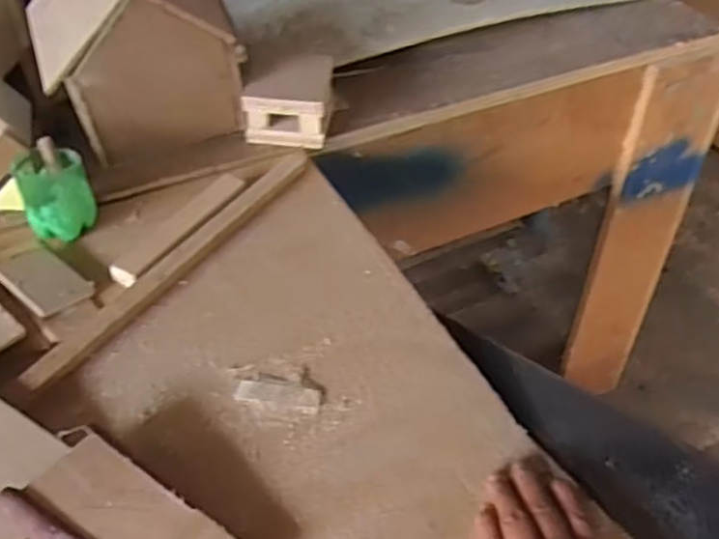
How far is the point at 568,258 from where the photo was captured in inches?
67.45

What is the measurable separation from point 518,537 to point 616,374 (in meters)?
1.037

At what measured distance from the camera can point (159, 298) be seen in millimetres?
606

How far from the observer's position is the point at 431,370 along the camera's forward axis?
56.4 cm

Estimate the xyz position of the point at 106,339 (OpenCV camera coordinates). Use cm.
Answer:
(-19.8, 5.5, 57.0)

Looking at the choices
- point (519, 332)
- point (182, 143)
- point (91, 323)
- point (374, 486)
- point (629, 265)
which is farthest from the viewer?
point (519, 332)

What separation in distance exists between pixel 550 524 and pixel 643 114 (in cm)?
70.7

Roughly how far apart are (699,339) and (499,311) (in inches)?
17.42

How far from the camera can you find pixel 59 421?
0.510 metres

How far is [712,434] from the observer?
54.90 inches

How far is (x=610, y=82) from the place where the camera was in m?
0.916

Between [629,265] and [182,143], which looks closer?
[182,143]

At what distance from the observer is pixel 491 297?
1692 mm

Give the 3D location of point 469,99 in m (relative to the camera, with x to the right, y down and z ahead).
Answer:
(0.127, -0.198, 0.833)

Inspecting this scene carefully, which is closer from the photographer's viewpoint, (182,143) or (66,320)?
(66,320)

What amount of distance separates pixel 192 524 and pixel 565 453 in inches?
9.94

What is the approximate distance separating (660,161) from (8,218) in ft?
2.857

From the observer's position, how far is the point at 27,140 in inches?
25.72

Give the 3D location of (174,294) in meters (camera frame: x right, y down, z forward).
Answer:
(-0.156, 0.021, 0.612)

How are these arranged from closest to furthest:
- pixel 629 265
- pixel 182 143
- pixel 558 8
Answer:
pixel 182 143 < pixel 558 8 < pixel 629 265

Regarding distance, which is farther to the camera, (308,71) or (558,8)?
(558,8)

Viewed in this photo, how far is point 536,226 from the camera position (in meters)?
1.826

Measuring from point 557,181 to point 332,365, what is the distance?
1.886 ft
